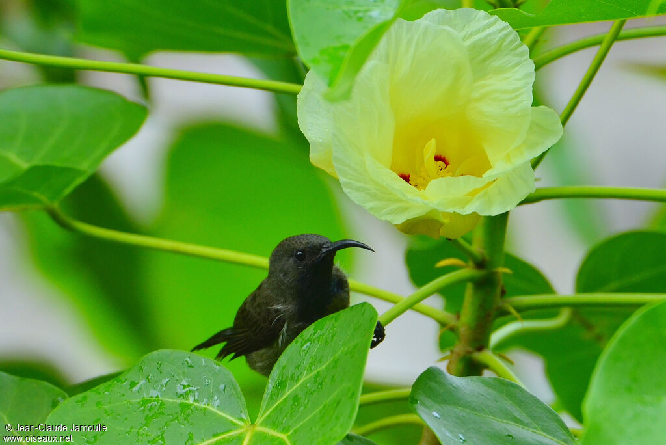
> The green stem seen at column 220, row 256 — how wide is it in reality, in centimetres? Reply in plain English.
The width of the green stem seen at column 220, row 256 is 0.4 cm.
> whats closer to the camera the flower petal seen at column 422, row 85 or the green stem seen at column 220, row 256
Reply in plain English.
Between the flower petal seen at column 422, row 85 and the green stem seen at column 220, row 256, the lens is nearest to the flower petal.
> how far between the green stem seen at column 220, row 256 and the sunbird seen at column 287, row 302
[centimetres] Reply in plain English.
The direct distance between the green stem seen at column 220, row 256 and the sunbird seen at column 287, row 302 works out to 5.3 cm.
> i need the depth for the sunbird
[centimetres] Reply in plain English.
The image puts the sunbird at a depth of 42.0 cm.
